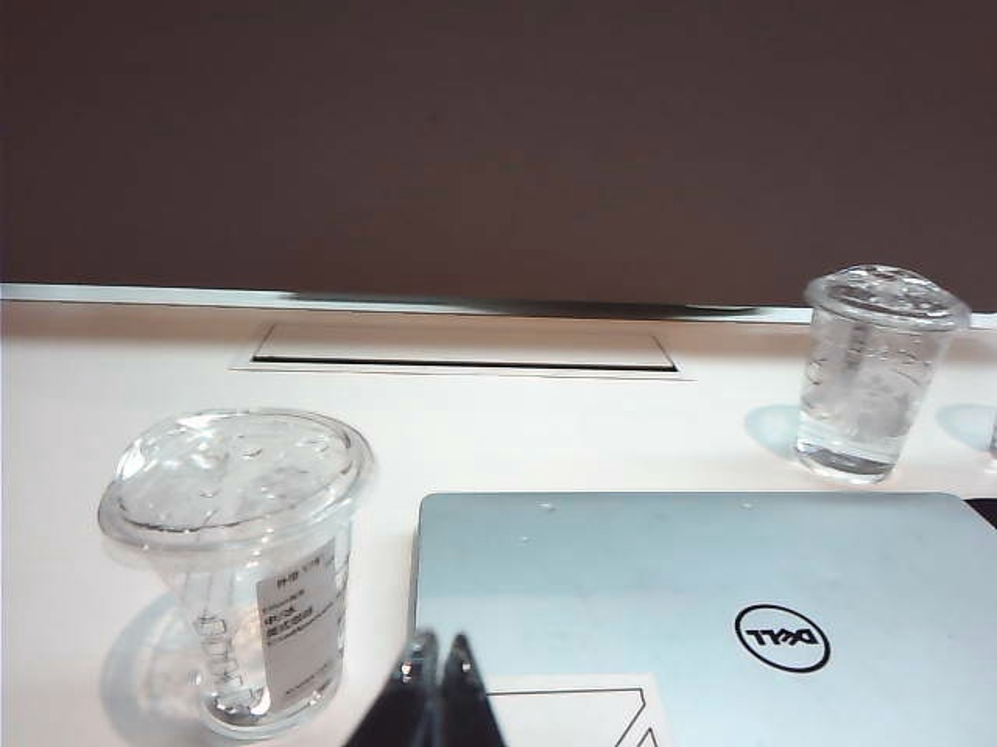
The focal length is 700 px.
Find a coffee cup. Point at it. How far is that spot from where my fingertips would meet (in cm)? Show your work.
Where the fingertips would meet: at (442, 658), depth ≈ 9.5 cm
Coffee cup: at (237, 568), depth ≈ 22.6 cm
Forward = object depth - fingertip depth = 22.6 - 9.5 = 13.1 cm
Right of the fingertips ≈ -7.8 cm
Down from the fingertips ≈ 2.4 cm
Distance = √(forward² + right² + down²) = √(13.1² + (-7.8)² + 2.4²) = 15.4 cm
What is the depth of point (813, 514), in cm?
40.4
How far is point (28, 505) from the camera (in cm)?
40.3
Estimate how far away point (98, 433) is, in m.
0.481
